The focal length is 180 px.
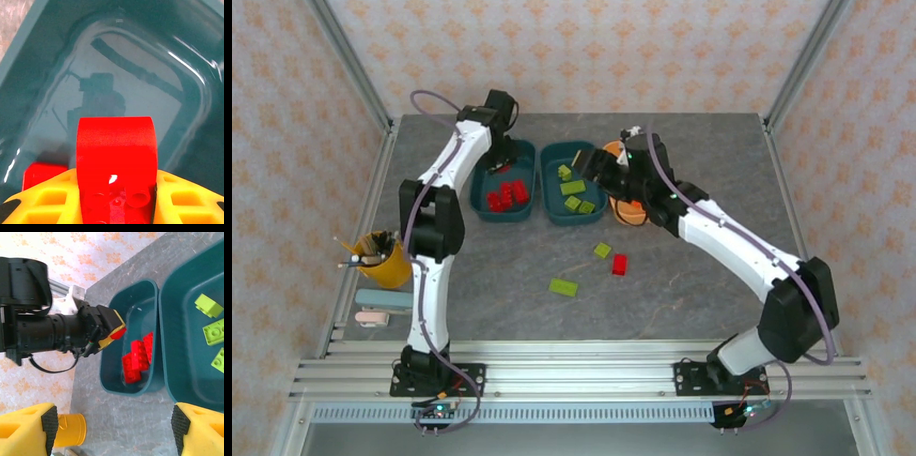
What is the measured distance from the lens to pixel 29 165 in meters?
0.165

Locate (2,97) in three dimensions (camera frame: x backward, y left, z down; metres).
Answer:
(-0.102, 0.061, -0.008)

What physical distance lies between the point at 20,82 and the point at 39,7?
0.044 meters

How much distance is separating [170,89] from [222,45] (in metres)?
0.056

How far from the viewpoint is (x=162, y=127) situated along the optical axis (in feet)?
0.564

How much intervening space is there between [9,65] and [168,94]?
0.127m

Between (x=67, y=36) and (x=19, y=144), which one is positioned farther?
(x=19, y=144)

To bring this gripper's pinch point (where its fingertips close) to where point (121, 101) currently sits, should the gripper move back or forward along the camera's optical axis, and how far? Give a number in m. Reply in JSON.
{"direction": "forward", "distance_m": 0.072}

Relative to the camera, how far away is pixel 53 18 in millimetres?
103

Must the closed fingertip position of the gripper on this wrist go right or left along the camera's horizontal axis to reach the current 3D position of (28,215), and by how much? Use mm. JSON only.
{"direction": "left", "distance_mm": 28}

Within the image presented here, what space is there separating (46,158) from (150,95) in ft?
0.361

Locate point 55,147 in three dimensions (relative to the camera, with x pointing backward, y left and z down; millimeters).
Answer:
(-165, 51, 32)

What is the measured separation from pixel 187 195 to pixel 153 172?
0.015m

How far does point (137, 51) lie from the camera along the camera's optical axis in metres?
0.158

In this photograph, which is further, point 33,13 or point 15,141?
point 15,141

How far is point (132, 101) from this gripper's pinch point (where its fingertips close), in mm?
86

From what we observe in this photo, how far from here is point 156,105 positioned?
16.8cm

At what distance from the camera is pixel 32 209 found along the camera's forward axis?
0.057 meters

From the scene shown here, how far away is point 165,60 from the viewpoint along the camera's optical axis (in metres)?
0.161

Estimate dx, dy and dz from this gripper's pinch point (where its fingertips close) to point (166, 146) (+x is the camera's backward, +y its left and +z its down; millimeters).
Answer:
(-82, -49, -2)

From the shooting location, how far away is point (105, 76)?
160 mm

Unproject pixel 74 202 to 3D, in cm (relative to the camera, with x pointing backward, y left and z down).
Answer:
(-6.2, 1.3, 3.1)

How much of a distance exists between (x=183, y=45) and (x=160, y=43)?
1.9cm

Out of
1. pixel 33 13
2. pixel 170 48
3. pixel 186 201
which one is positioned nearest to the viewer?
pixel 186 201

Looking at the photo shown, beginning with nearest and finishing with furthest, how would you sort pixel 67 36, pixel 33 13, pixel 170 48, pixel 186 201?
pixel 186 201 < pixel 33 13 < pixel 67 36 < pixel 170 48

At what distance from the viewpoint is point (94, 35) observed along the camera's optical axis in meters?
0.150

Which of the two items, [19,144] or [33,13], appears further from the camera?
[19,144]
